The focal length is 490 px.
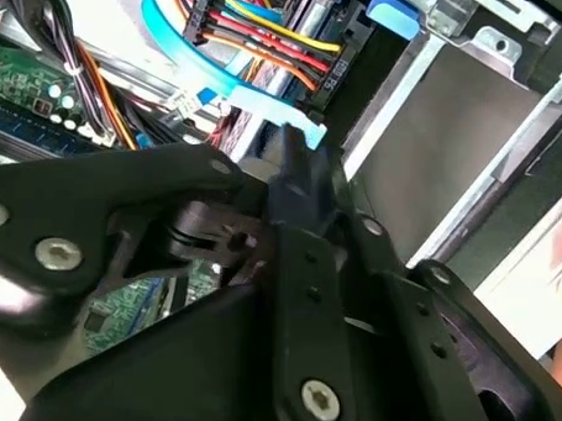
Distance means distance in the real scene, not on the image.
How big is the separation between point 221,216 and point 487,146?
147 mm

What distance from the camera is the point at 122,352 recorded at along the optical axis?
0.227 feet

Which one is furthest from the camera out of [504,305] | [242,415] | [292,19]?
[504,305]

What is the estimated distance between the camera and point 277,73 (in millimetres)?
174

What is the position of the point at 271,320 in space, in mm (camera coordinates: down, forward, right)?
(17, 78, -2)

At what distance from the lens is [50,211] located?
0.244 ft

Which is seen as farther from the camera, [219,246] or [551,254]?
[551,254]

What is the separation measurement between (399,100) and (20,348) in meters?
0.143

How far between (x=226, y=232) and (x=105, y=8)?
0.243m

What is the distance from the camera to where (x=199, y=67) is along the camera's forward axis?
0.517 ft

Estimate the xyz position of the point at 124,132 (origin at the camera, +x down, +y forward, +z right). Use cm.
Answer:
(-4.3, 26.4, -8.6)

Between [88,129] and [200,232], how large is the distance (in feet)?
0.712

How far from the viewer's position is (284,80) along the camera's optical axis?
0.570 feet

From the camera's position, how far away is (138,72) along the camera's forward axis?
0.312 meters

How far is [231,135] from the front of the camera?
0.751ft

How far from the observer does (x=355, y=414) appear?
6.7cm

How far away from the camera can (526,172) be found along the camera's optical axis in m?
0.166

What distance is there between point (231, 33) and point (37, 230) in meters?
0.111

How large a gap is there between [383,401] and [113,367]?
1.71 inches

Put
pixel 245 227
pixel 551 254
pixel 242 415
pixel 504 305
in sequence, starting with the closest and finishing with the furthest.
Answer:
1. pixel 242 415
2. pixel 245 227
3. pixel 551 254
4. pixel 504 305

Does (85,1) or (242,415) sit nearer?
(242,415)

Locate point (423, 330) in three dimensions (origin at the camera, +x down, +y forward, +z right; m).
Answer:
(0.021, 0.088, 0.025)

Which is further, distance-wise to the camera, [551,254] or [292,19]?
[551,254]
